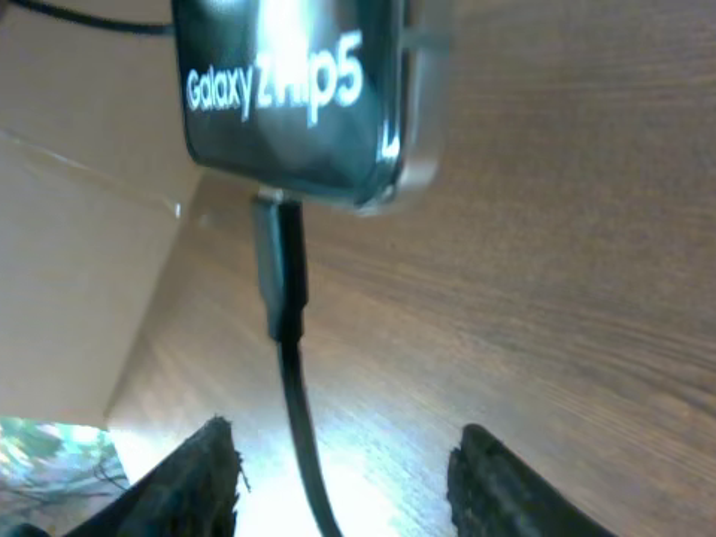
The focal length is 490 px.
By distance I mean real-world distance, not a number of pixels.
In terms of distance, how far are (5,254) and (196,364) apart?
342 mm

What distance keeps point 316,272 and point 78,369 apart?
0.54m

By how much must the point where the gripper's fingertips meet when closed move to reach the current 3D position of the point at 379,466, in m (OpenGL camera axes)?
(0.018, -0.115, -0.271)

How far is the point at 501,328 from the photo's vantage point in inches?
12.91

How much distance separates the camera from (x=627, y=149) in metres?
0.30

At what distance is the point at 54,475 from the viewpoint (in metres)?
2.21

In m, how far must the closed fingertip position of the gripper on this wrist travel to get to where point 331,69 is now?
0.07

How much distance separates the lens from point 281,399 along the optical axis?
1.569 ft

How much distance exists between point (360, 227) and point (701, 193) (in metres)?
0.28

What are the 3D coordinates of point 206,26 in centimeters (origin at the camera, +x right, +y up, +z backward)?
(-2.5, 4.0, -7.9)

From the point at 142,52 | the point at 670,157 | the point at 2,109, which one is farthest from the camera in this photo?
the point at 142,52

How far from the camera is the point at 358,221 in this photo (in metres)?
0.48

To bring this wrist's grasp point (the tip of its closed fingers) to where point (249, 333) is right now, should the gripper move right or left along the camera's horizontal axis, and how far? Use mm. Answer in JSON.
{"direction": "left", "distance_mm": 124}

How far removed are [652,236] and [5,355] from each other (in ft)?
2.79

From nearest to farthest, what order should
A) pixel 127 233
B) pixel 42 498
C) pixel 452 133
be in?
pixel 452 133 < pixel 127 233 < pixel 42 498

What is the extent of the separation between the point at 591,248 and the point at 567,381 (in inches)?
3.26

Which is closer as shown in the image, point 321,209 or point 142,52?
point 321,209

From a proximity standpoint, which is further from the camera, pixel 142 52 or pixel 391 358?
pixel 142 52

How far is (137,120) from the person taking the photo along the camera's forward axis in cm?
75.4

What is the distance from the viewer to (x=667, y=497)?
23.5 cm

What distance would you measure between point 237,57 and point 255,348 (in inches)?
19.40

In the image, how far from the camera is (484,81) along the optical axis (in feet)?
1.36

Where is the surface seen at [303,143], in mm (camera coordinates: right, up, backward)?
(-7, 16, -62)

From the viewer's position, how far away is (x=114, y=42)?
2.326 ft

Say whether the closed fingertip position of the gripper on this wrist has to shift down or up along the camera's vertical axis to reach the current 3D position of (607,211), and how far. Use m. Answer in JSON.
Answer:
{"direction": "up", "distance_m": 0.070}

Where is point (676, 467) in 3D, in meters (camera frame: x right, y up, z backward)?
(0.155, -0.097, -0.236)

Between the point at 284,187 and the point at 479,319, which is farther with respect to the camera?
the point at 479,319
